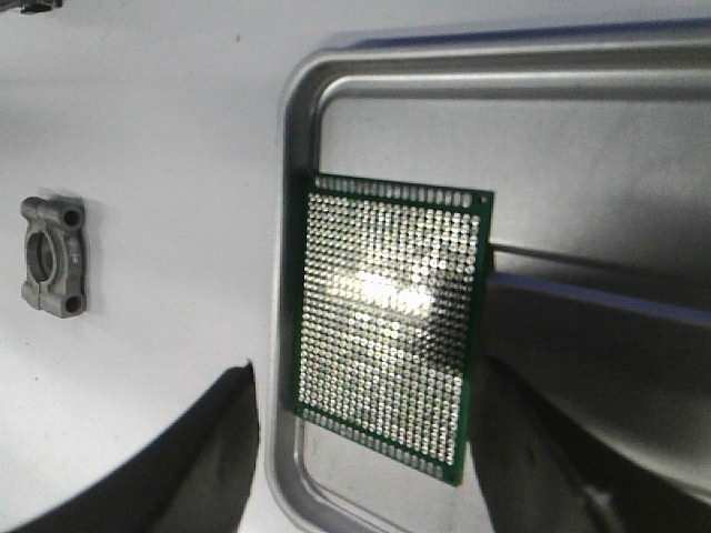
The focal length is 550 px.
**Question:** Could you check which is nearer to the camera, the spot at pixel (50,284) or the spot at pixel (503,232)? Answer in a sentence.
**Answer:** Looking at the spot at pixel (50,284) and the spot at pixel (503,232), what sits nearer the lens is the spot at pixel (503,232).

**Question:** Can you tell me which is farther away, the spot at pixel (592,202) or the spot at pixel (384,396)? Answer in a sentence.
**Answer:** Between the spot at pixel (592,202) and the spot at pixel (384,396), the object deeper in the scene is the spot at pixel (384,396).

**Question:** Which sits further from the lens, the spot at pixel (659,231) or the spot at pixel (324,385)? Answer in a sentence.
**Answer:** Depth comparison of the spot at pixel (324,385) and the spot at pixel (659,231): the farther is the spot at pixel (324,385).

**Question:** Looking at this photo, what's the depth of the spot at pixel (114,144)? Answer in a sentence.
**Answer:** In camera coordinates, the spot at pixel (114,144) has a depth of 23.0 centimetres.

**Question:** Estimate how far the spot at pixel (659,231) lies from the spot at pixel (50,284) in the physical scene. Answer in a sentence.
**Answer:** The segment joining the spot at pixel (50,284) and the spot at pixel (659,231) has a length of 24.7 centimetres.

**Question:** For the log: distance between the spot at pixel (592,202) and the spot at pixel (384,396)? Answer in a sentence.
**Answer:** The spot at pixel (592,202) and the spot at pixel (384,396) are 7.8 centimetres apart.

